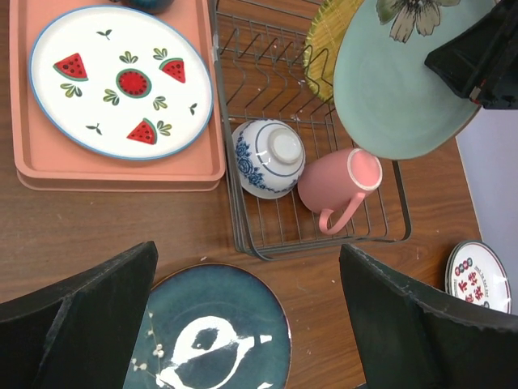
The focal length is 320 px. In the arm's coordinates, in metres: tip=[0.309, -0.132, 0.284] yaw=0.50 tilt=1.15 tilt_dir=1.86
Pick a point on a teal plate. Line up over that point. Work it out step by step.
Teal plate: pixel (214, 331)
Spot straight below the gripper: (160, 268)
Offset right in the picture ≈ 0.071 m
Offset up in the picture ≈ -0.075 m
Picture right, in the arm's axes = (cos(yaw), sin(yaw)) = (cos(0.50), sin(0.50)) = (0.878, 0.479)
Picture up, in the arm's axes = (-sin(yaw), cos(yaw)) = (-0.479, 0.878)
Move = offset right * picture right + offset up * picture up = 0.071 * (0.878, 0.479) + (-0.075) * (-0.479, 0.878) = (0.098, -0.032) m
New position = tip + move = (0.309, -0.132) + (0.098, -0.032) = (0.407, -0.164) m
Distance to move = sqrt(0.098^2 + (-0.032)^2) = 0.103 m
Lined up already (within 0.02 m)? 0.103 >= 0.02, so no
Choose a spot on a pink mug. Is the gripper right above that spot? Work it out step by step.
Pink mug: pixel (335, 182)
Spot straight below the gripper: (160, 268)
Offset right in the picture ≈ 0.198 m
Offset up in the picture ≈ 0.110 m
Picture right, in the arm's axes = (cos(yaw), sin(yaw)) = (cos(0.50), sin(0.50)) = (0.878, 0.479)
Picture up, in the arm's axes = (-sin(yaw), cos(yaw)) = (-0.479, 0.878)
Move = offset right * picture right + offset up * picture up = 0.198 * (0.878, 0.479) + 0.110 * (-0.479, 0.878) = (0.121, 0.191) m
New position = tip + move = (0.309, -0.132) + (0.121, 0.191) = (0.430, 0.059) m
Distance to move = sqrt(0.121^2 + 0.191^2) = 0.226 m
Lined up (within 0.02 m)? 0.226 >= 0.02, so no
